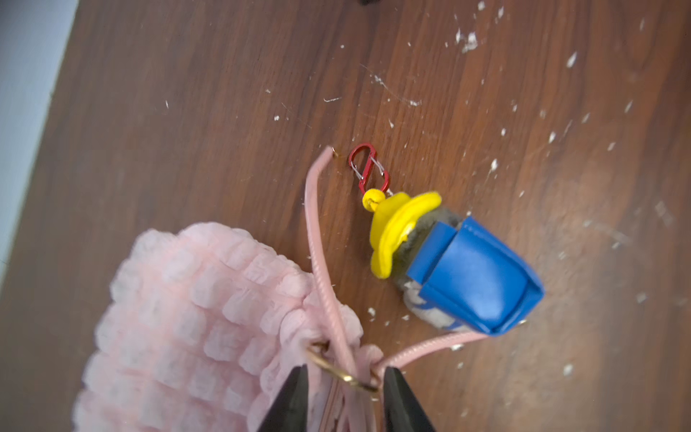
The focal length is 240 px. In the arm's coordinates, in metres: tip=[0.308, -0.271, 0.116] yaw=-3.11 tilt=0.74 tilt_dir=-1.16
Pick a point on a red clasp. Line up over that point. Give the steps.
Red clasp: pixel (368, 167)
Spot straight below the gripper: (350, 358)
Error right in the picture ~ -0.005 m (measured parallel to the ground, though from here the point appears right of the landing spot)
Error up in the picture ~ 0.106 m
Picture right, in the arm's axes = (cos(yaw), sin(yaw)) = (cos(-3.11), sin(-3.11)) = (-1.000, -0.032)
Picture up, in the arm's axes = (-sin(yaw), cos(yaw)) = (0.032, -1.000)
Move = error right * picture right + error up * picture up = -0.005 * (-1.000, -0.032) + 0.106 * (0.032, -1.000) = (0.008, -0.106) m
Target = tip + move = (0.308, -0.271) + (0.008, -0.106) = (0.316, -0.377) m
Distance to move = sqrt(0.008**2 + (-0.106)**2) = 0.106 m
Lined up already (within 0.02 m)? 0.106 >= 0.02, so no
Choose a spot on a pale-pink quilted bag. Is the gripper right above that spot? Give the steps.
Pale-pink quilted bag: pixel (194, 310)
Spot straight below the gripper: (350, 358)
Error right in the picture ~ -0.090 m
Error up in the picture ~ 0.015 m
Picture right, in the arm's axes = (cos(yaw), sin(yaw)) = (cos(-3.11), sin(-3.11)) = (-1.000, -0.032)
Picture up, in the arm's axes = (-sin(yaw), cos(yaw)) = (0.032, -1.000)
Move = error right * picture right + error up * picture up = -0.090 * (-1.000, -0.032) + 0.015 * (0.032, -1.000) = (0.090, -0.012) m
Target = tip + move = (0.308, -0.271) + (0.090, -0.012) = (0.398, -0.283) m
Distance to move = sqrt(0.090**2 + (-0.012)**2) = 0.091 m
Lined up (within 0.02 m)? 0.091 >= 0.02, so no
